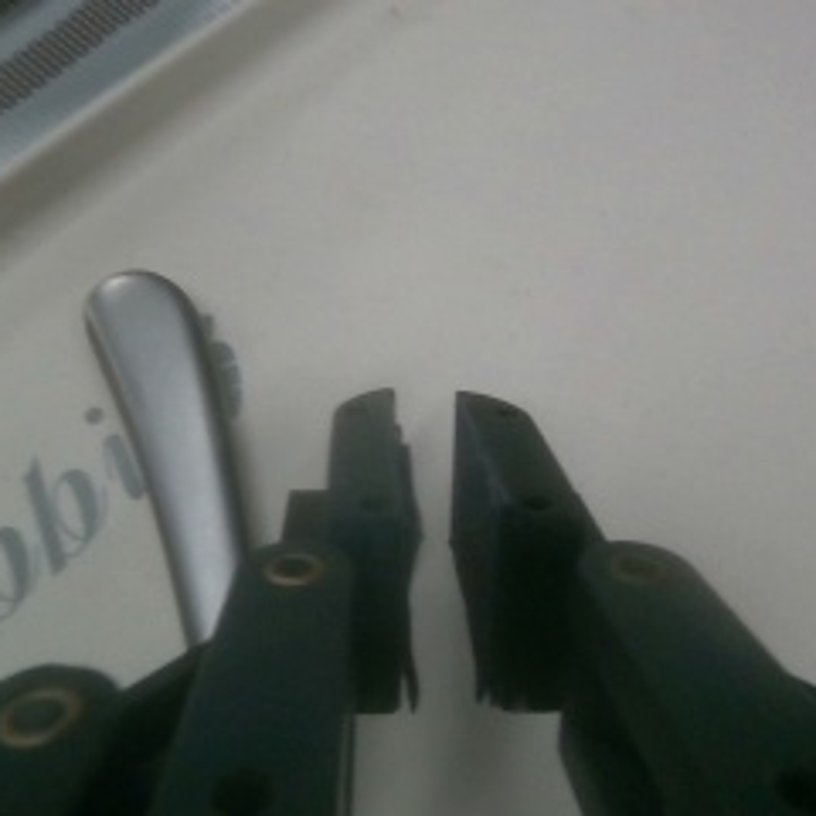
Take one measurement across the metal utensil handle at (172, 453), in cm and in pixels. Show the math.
Real size ≈ 1.5 cm
Opposite edges: (141, 464), (228, 436)
Size in the image = √((228 − 141)² + (464 − 436)²) = 91 px
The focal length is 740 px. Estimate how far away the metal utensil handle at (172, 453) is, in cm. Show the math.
Distance = focal length × real size ÷ size in the image = 740 × 1.5 ÷ 91 = 12.2 cm
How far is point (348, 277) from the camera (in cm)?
13.7
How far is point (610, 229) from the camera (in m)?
0.144
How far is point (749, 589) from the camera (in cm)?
12.1
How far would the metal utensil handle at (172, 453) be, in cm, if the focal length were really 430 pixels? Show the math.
Distance = focal length × real size ÷ size in the image = 430 × 1.5 ÷ 91 = 7.1 cm
